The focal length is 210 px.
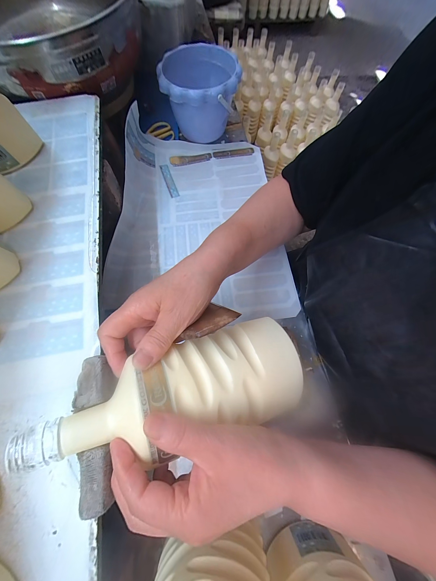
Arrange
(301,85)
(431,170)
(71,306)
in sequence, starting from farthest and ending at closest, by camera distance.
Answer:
(301,85) > (71,306) > (431,170)

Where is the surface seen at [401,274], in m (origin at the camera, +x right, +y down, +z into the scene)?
(0.161, -0.014, 0.188)

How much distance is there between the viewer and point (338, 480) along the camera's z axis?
6.71 inches

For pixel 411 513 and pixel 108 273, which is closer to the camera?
pixel 411 513

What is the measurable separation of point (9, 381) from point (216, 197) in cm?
41.3

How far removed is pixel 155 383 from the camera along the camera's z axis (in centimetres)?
17.9

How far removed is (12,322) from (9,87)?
1.150 feet

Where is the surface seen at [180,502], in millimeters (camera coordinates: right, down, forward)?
(-25, 143, 144)

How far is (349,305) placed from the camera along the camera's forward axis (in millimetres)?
233

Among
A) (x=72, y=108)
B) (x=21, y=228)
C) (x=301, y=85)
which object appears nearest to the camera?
(x=21, y=228)

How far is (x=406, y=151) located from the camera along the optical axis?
17.2 centimetres

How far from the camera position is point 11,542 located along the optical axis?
0.584 ft

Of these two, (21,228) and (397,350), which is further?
(21,228)

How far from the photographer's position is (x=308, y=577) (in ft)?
0.68

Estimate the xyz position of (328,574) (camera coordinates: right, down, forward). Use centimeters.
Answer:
(10.6, 27.3, 20.5)

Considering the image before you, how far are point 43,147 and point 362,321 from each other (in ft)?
1.54

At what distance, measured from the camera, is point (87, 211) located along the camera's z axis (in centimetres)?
27.0

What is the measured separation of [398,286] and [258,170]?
374mm

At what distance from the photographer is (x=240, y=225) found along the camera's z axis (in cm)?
24.3

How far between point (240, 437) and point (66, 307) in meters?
0.22

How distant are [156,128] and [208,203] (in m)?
0.22

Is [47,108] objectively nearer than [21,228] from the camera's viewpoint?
No

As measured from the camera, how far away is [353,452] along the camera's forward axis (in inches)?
8.29
